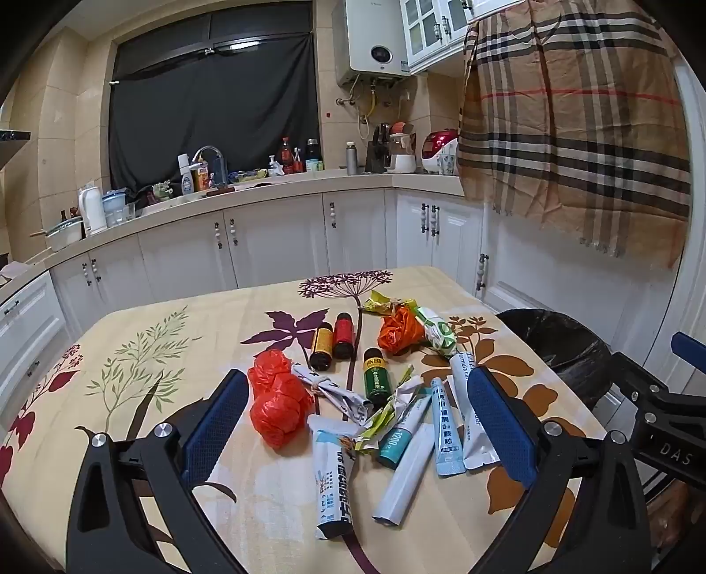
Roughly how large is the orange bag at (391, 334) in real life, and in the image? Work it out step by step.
Physical span ≈ 5.1 cm
Opposite edges: (377, 344), (416, 319)
Apparent span = √((416 − 377)² + (344 − 319)²) = 46 px
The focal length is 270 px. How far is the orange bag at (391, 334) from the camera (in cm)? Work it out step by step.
Distance from the camera = focal length × physical span / apparent span = 270 × 5.1 / 46 = 29.9 cm
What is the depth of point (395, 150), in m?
1.317
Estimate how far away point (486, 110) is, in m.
0.517
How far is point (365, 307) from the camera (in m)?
0.373
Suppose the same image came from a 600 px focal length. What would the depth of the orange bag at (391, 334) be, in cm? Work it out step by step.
Distance from the camera = focal length × physical span / apparent span = 600 × 5.1 / 46 = 66.5 cm
